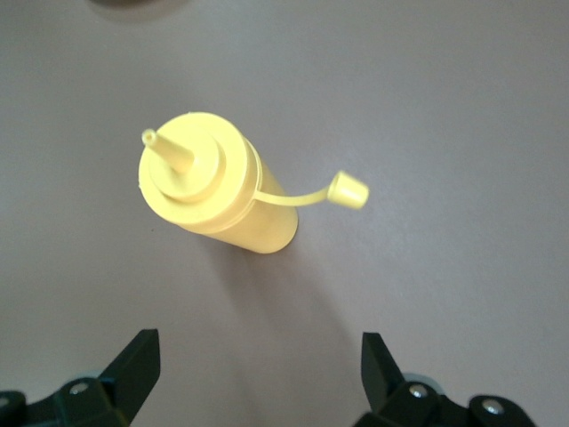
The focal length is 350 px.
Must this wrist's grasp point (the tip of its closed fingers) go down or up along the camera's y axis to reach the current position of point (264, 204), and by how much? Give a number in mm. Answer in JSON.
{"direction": "up", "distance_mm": 66}

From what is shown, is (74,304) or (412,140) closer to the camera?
(412,140)

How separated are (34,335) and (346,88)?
412 millimetres

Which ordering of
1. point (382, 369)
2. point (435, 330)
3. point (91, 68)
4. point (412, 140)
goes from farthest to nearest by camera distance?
1. point (91, 68)
2. point (412, 140)
3. point (435, 330)
4. point (382, 369)

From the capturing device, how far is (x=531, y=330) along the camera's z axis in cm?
27.6

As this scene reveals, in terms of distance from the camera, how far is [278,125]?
351mm

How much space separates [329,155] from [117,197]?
230mm

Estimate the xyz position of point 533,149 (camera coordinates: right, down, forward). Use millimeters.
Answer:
(219, -58, 301)

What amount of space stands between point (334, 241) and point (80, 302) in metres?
0.269

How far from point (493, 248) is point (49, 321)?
43.9 centimetres

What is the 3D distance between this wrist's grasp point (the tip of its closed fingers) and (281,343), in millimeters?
157

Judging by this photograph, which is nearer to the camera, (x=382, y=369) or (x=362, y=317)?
(x=382, y=369)

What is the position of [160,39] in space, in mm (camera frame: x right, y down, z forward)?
(-147, -205, 399)

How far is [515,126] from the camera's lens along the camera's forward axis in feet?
1.010

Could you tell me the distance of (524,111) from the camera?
0.309 m

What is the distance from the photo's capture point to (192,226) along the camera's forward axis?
178 millimetres

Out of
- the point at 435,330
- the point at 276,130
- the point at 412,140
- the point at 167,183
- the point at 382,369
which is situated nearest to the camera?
the point at 382,369

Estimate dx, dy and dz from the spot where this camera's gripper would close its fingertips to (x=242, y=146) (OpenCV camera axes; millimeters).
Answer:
(-12, -95, 12)

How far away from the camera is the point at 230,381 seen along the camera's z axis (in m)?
0.312

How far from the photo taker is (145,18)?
1.343ft

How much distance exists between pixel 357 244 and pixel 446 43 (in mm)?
217

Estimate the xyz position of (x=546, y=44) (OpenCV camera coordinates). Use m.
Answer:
(0.241, -0.158, 0.317)

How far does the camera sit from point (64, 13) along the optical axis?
1.429 ft

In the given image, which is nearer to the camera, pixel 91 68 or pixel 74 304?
pixel 74 304

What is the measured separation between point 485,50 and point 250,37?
23.9 centimetres

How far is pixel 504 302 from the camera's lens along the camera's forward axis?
283 mm

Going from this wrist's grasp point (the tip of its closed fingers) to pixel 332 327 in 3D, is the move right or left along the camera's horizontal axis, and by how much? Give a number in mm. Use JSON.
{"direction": "right", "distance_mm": 52}
